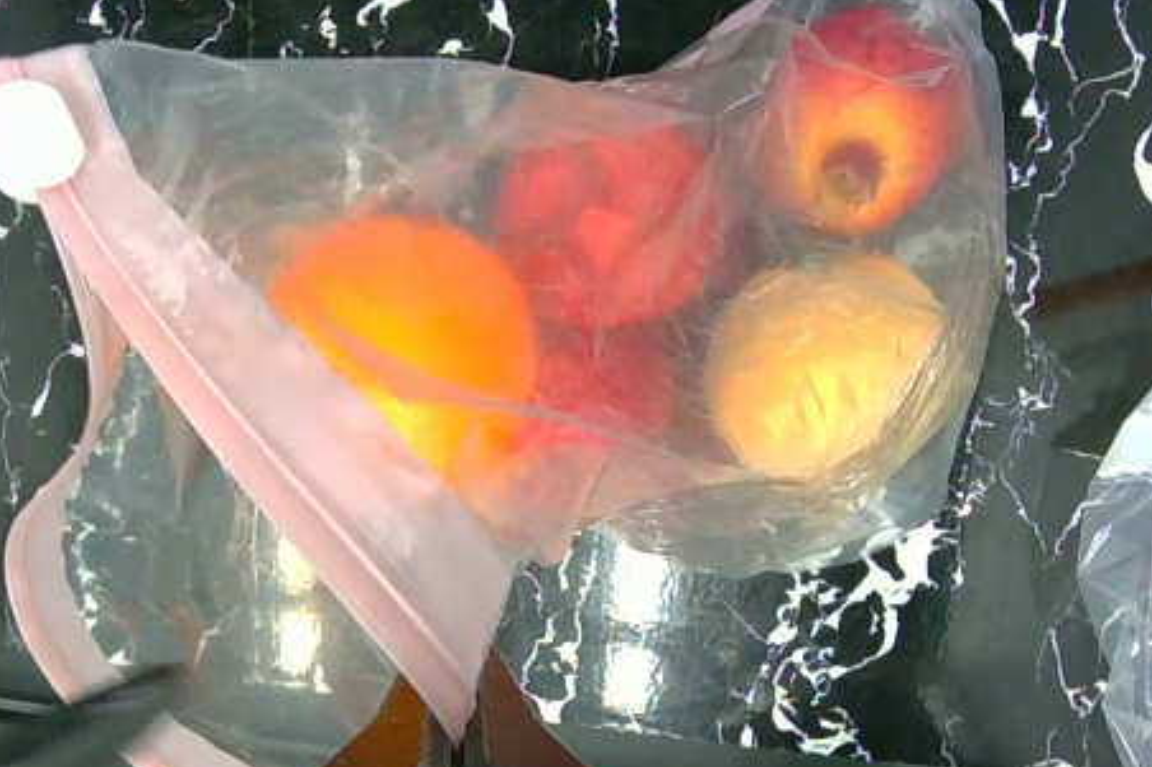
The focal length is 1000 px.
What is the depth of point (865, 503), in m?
0.39
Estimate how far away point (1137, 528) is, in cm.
37.0
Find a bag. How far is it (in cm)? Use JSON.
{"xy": [620, 352], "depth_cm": 35.0}
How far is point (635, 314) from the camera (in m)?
0.35
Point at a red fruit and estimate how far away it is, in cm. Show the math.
Pixel: (607, 228)
Endpoints: (501, 250), (720, 213)
Size in the image = √((720 − 501)² + (250 − 213)²) = 222 px
Real size ≈ 7.7 cm
Distance = focal length × real size ÷ size in the image = 1000 × 7.7 ÷ 222 = 34.7 cm
